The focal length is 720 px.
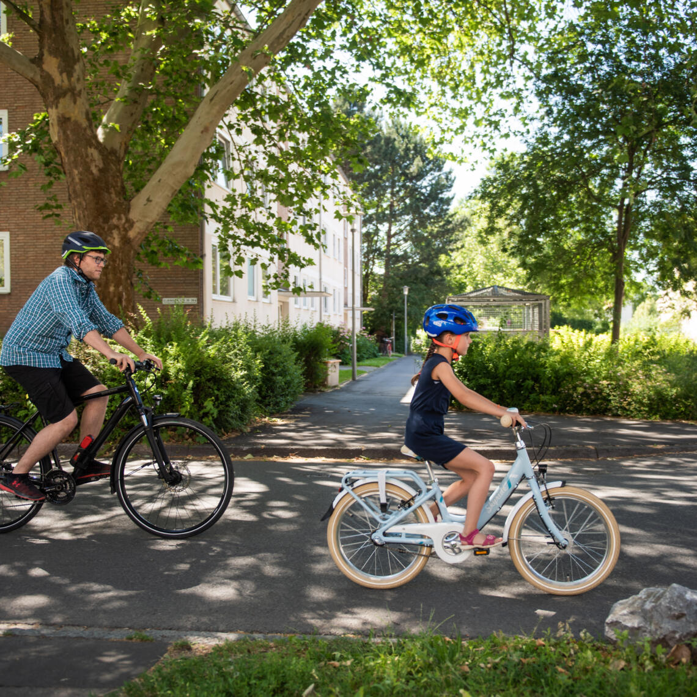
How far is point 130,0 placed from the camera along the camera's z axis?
13.6 meters

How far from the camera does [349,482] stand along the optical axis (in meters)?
4.19

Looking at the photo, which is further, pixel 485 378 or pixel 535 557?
pixel 485 378

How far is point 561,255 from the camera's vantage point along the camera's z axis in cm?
1888

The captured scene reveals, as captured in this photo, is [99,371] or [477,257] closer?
[99,371]

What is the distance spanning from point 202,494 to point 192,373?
178 inches

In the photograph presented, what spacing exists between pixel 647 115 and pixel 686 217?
3425 mm

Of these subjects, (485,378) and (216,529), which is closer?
(216,529)

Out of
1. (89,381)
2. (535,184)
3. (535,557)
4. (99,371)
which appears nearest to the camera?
(535,557)

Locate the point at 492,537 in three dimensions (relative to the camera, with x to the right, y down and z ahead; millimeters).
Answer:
(825, 1080, 4117)

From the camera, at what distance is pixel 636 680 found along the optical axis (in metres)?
2.80

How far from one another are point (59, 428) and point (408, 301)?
2381 inches

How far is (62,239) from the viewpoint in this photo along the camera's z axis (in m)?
20.8

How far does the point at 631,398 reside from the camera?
12562mm

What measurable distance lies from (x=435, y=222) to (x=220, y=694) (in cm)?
6216

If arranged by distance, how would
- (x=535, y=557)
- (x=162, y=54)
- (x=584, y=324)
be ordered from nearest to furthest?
(x=535, y=557) → (x=162, y=54) → (x=584, y=324)

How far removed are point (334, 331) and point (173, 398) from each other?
23540 mm

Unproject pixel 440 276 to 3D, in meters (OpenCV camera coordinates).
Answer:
(8.34, -6.56, 65.12)

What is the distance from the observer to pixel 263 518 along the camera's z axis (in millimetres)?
5828

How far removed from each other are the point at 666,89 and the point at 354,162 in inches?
257

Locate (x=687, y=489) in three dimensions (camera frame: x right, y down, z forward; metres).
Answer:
(3.32, 1.38, 7.04)

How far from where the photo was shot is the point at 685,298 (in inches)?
719

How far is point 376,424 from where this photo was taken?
11867mm
